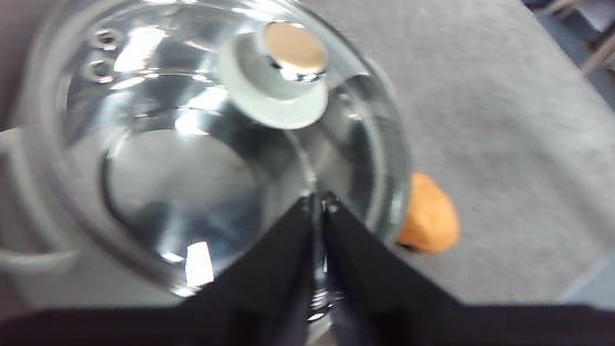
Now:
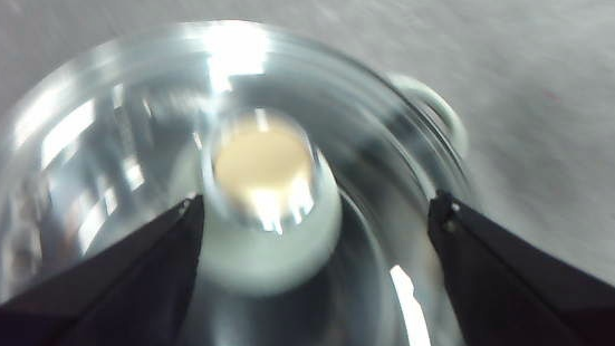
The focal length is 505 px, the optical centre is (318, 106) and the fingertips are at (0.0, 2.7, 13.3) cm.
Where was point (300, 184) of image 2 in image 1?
[313, 66]
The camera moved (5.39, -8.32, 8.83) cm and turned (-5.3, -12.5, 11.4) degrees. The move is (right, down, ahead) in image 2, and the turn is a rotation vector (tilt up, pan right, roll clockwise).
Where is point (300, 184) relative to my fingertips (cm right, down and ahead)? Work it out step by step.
In image 1: (313, 66)
Lens distortion: small
With the camera's turn undone = (313, 66) rotated by (5.3, 12.5, -11.4) degrees = (412, 8)
Shift in y = 8 − 184 = -176 px
Pixels from centre = 8 − 106 = -98 px
Depth = (focal length × move down − pixels from centre × move ahead) ÷ shift = (505 × (-8.32) − (-98) × 8.83) ÷ (-176) = (-4201.6 − (-865.34)) ÷ (-176) = -3336.26 ÷ (-176) = 19.0 cm
Right of the camera = (x − centre x) × depth ÷ focal length = (300 − 318) × 19.0 ÷ 505 = -0.7 cm
Down from the camera = (y − centre y) × depth ÷ focal length = (184 − 106) × 19.0 ÷ 505 = 2.9 cm
From the fingertips = (right, down, depth) − fingertips = (-0.7, 2.9, 19.0) − (0.0, 2.7, 13.3) = (-0.7, 0.2, 5.7) cm
Between the fingers? no
